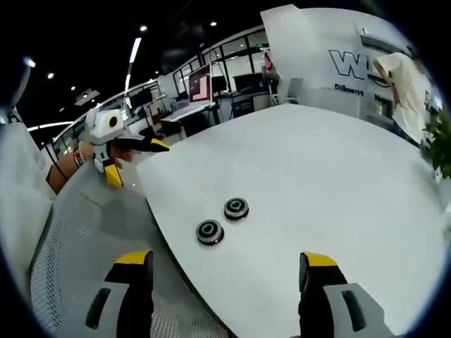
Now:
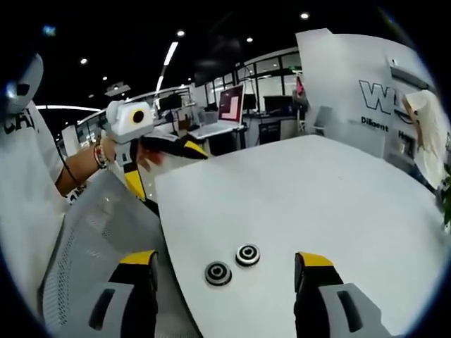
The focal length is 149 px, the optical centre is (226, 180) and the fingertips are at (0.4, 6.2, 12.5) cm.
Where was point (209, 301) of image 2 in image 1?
[205, 263]
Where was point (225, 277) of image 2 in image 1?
[217, 233]
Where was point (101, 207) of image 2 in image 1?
[85, 194]
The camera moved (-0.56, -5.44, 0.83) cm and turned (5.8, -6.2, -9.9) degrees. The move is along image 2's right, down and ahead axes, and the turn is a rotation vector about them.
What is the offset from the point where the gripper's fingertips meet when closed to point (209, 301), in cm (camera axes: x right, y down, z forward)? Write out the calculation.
Same point in image 1: (205, 263)
Lens distortion: too large to triangulate
Estimated depth ≈ 17.6 cm
Right of the camera ≈ -2.7 cm
Down from the camera ≈ 19.0 cm
From the fingertips = (right, down, depth) - fingertips = (-2.7, 19.0, 17.6) - (0.4, 6.2, 12.5) = (-3.1, 12.8, 5.1) cm
If I closed now, would that point be between the fingertips? no
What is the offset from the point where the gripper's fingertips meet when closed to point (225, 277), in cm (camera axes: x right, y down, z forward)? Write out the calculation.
Same point in image 1: (217, 233)
Lens distortion: too large to triangulate
Estimated depth ≈ 20.0 cm
Right of the camera ≈ -0.2 cm
Down from the camera ≈ 15.2 cm
From the fingertips = (right, down, depth) - fingertips = (-0.2, 15.2, 20.0) - (0.4, 6.2, 12.5) = (-0.6, 9.0, 7.5) cm
If I closed now, would that point be between the fingertips? no
